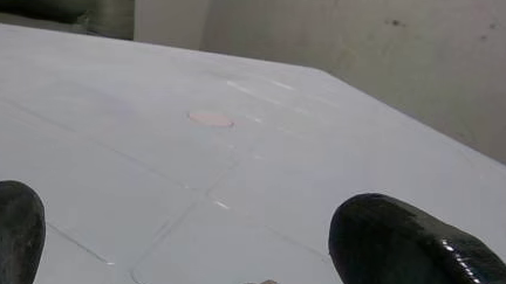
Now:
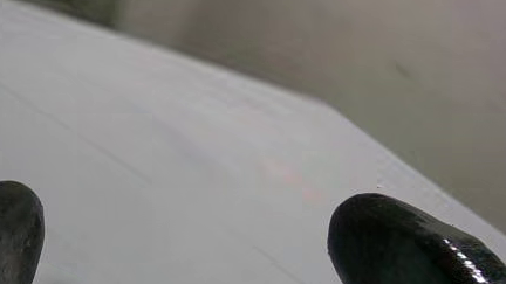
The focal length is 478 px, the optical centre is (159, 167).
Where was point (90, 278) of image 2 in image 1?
[9, 165]
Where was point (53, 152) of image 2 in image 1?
[9, 107]
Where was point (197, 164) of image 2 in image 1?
[142, 110]
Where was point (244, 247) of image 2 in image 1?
[158, 153]
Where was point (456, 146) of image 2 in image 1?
[455, 85]
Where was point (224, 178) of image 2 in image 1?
[165, 117]
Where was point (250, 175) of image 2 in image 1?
[193, 115]
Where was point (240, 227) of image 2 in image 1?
[162, 143]
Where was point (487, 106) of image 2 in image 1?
[478, 40]
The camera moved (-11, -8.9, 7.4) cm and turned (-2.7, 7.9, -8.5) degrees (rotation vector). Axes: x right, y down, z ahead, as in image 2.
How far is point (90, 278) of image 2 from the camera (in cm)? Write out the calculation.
Same point in image 1: (9, 165)
Lens distortion: small
Without the rotation = (9, 165) rotated by (2.7, -7.9, 8.5) degrees = (-64, 113)
Parallax in y = 113 − 278 = -165 px
Pixels from centre = 113 − 167 = -54 px
Depth = (focal length × move down − pixels from centre × move ahead) ÷ parallax = (478 × (-8.9) − (-54) × 7.4) ÷ (-165) = (-4254.2 − (-399.6)) ÷ (-165) = -3854.6 ÷ (-165) = 23.4 cm
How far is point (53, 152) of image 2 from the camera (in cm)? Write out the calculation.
Same point in image 1: (9, 107)
Lens distortion: small
Without the rotation = (9, 107) rotated by (2.7, -7.9, 8.5) degrees = (-55, 52)
Parallax in x = -55 − 53 = -108 px
Pixels from centre = -55 − 159 = -214 px
Depth = (focal length × move right − pixels from centre × move ahead) ÷ parallax = (478 × (-11) − (-214) × 7.4) ÷ (-108) = (-5258 − (-1583.6)) ÷ (-108) = -3674.4 ÷ (-108) = 34.0 cm
